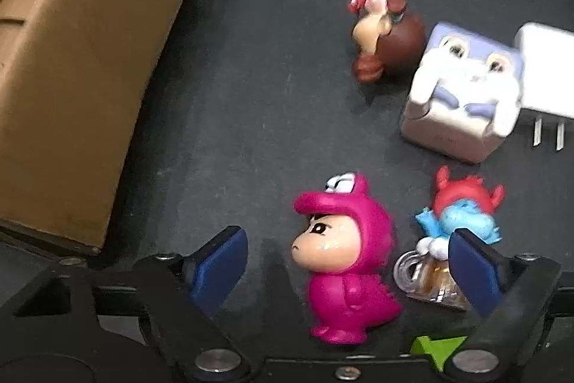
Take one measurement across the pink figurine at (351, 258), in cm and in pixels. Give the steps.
Real size ≈ 3.3 cm
Endpoints: (299, 264), (388, 255)
Size in the image = √((388 − 299)² + (264 − 255)²) = 89 px
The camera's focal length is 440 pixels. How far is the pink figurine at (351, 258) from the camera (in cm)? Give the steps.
Depth = focal length × real size ÷ size in the image = 440 × 3.3 ÷ 89 = 16.3 cm
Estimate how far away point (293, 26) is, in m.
0.224
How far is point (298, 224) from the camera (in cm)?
18.7
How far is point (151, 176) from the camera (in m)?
0.194
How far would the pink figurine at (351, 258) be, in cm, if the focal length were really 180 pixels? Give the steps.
Depth = focal length × real size ÷ size in the image = 180 × 3.3 ÷ 89 = 6.7 cm
